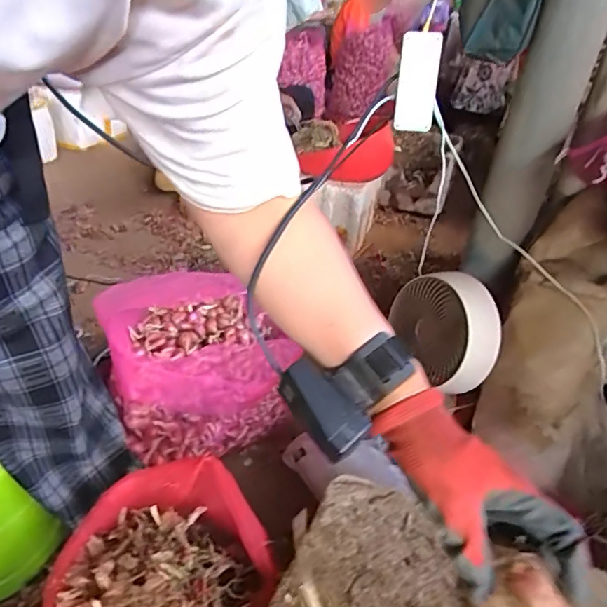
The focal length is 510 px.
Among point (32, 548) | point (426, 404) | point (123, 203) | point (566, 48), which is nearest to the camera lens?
point (426, 404)

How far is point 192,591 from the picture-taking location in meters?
0.64

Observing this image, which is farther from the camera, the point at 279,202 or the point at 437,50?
the point at 437,50

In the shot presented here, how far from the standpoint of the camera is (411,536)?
0.67 meters

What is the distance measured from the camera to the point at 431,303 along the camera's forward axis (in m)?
1.04

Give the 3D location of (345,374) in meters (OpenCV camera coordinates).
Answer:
(0.031, 0.052, 0.371)

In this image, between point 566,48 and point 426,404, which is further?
point 566,48

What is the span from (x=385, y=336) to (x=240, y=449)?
88.4 cm

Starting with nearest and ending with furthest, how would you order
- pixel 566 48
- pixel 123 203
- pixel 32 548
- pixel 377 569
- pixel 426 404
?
1. pixel 426 404
2. pixel 377 569
3. pixel 32 548
4. pixel 566 48
5. pixel 123 203

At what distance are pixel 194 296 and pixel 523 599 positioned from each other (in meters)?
0.93

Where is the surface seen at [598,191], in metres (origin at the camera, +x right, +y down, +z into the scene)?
(0.664, -0.251, 1.146)

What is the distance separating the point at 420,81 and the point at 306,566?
3.026 feet

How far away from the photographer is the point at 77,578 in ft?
2.13

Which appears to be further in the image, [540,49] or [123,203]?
[123,203]

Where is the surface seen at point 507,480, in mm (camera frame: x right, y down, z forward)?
(132, 115, 331)

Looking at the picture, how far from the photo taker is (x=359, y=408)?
1.180 feet

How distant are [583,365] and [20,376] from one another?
103.0 centimetres

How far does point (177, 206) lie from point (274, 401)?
4.644ft

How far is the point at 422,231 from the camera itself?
245.0 cm

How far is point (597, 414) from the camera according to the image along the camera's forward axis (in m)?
1.07

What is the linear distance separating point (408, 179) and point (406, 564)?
6.803 ft

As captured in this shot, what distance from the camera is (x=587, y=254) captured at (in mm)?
1138

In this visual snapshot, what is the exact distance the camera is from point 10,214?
538mm
